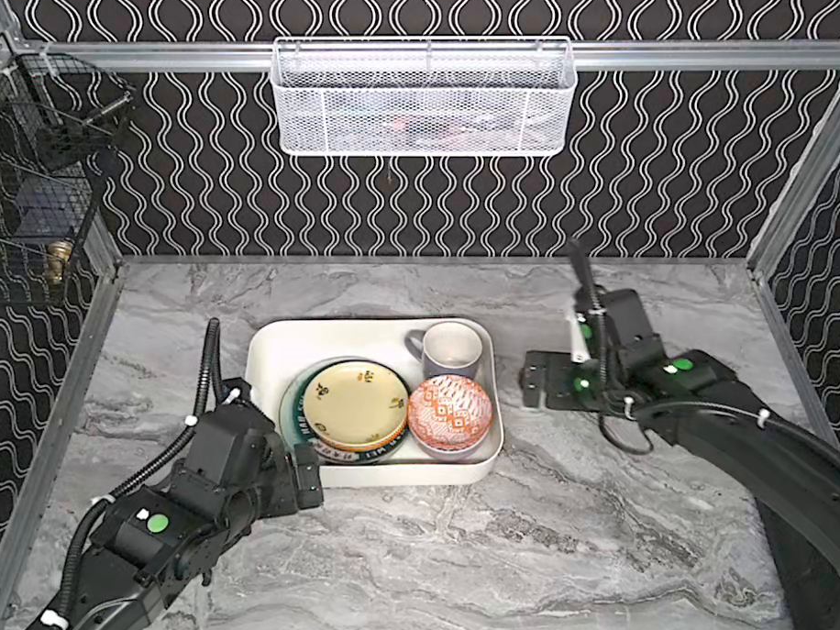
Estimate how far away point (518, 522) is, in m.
0.926
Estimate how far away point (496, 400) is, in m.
0.955
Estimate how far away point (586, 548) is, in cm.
90.2
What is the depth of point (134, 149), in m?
1.091
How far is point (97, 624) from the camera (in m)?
0.477
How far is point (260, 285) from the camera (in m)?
1.193
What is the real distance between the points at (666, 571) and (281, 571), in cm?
49.7
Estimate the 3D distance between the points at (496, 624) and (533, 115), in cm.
68.1
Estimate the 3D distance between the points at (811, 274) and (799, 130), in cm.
23.5
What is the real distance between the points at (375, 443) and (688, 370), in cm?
45.8
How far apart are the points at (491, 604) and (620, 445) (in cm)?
29.0
